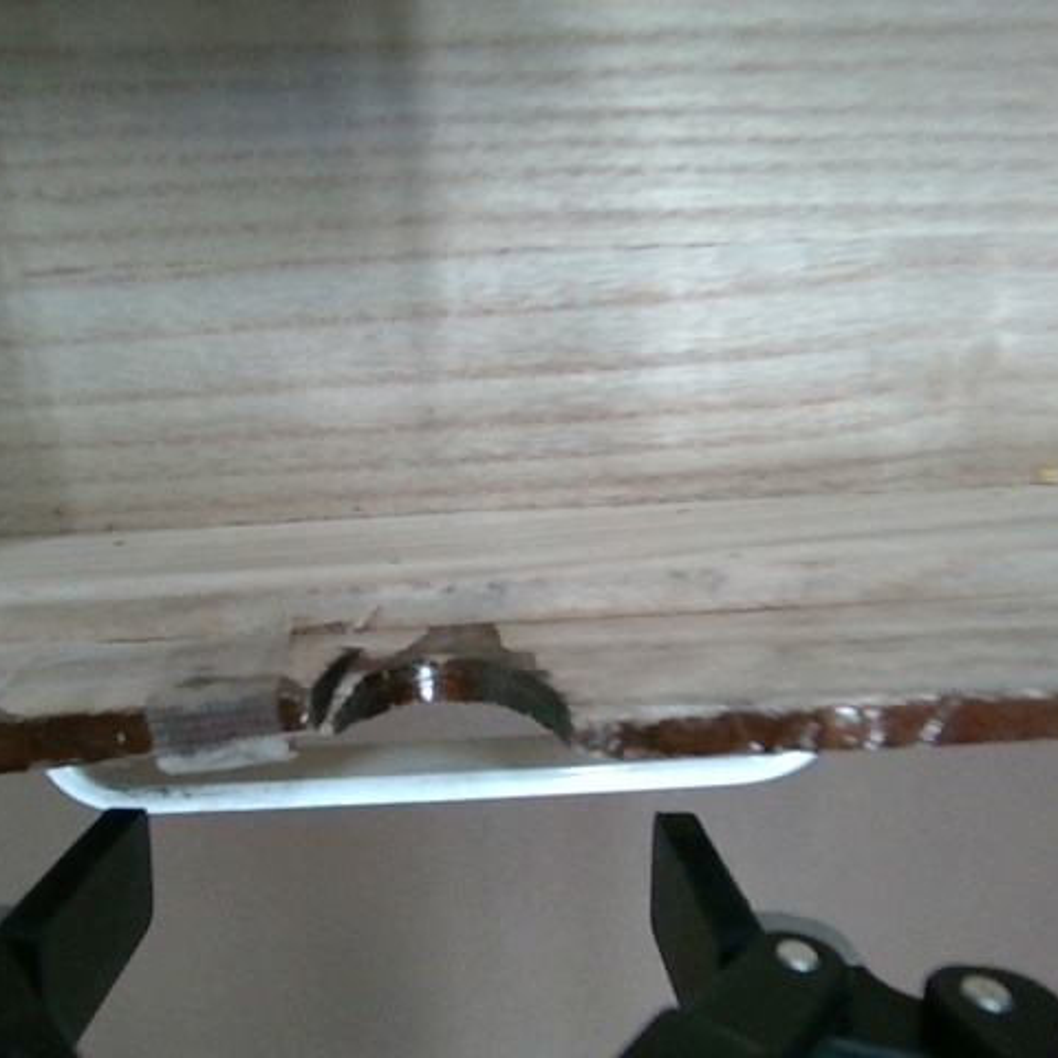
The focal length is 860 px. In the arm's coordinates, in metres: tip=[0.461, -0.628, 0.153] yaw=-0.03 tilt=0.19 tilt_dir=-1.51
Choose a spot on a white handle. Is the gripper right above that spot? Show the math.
White handle: at (428, 776)
Spot straight below the gripper: (407, 751)
Error right in the image ≈ 0.006 m
Error up in the image ≈ 0.024 m (measured parallel to the ground, though from here the point appears below the landing spot)
Image right, in the arm's axes = (cos(yaw), sin(yaw)) = (cos(-0.03), sin(-0.03)) = (1.000, -0.030)
Image up, in the arm's axes = (-sin(yaw), cos(yaw)) = (0.030, 1.000)
Move = error right × image right + error up × image up = 0.006 × (1.000, -0.030) + 0.024 × (0.030, 1.000) = (0.007, 0.024) m
Target = tip + move = (0.461, -0.628) + (0.007, 0.024) = (0.468, -0.604) m
Distance to move = √(0.007² + 0.024²) = 0.025 m
Lined up (within 0.02 m)? 0.025 ≥ 0.02, so no
